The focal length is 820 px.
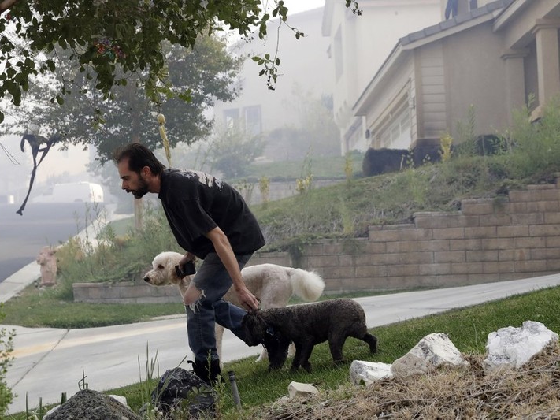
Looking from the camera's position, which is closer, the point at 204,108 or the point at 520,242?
the point at 520,242

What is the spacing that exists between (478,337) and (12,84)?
414 centimetres

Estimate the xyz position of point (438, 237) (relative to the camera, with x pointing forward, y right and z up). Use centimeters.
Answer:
(1486, 288, -50)

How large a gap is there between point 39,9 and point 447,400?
4144 millimetres

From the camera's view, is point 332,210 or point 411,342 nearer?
point 411,342

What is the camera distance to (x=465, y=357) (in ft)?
17.0

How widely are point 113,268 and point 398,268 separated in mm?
5850

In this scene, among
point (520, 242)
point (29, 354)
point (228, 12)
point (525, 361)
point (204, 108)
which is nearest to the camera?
point (525, 361)

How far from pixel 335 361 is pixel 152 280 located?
1952 mm

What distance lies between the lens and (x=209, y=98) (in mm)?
22603

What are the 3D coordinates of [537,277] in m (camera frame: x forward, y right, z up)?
(13.48, 4.24, -1.12)

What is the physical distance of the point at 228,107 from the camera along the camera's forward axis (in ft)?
224

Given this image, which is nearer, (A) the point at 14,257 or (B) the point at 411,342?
(B) the point at 411,342

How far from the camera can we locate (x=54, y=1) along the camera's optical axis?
5.91 metres

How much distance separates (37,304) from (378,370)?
12.3 m

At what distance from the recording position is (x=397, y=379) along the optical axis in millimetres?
4766

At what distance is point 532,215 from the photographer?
14697mm

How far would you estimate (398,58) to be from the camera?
22416 mm

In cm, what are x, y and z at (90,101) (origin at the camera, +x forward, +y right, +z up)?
(2088, -485, 279)

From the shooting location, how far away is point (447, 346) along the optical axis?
5.11m

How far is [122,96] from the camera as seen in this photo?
21.5 metres

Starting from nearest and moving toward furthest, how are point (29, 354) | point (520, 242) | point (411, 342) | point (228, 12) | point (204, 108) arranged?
point (228, 12) < point (411, 342) < point (29, 354) < point (520, 242) < point (204, 108)

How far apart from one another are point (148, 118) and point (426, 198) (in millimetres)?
8984
